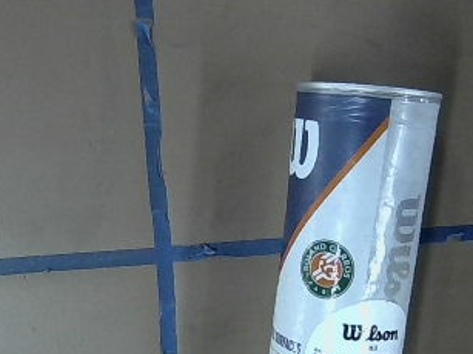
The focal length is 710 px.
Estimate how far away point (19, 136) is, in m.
0.408
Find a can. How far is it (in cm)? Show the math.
Pixel: (362, 139)
Edge pixels: (280, 271), (409, 288)
Span in the image = √((409 − 280)² + (288 − 271)²) = 130 px
Real span ≈ 6.9 cm
Depth = focal length × real span / span in the image = 710 × 6.9 / 130 = 37.7 cm
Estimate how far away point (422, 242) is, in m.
0.439
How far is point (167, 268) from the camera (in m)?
0.431
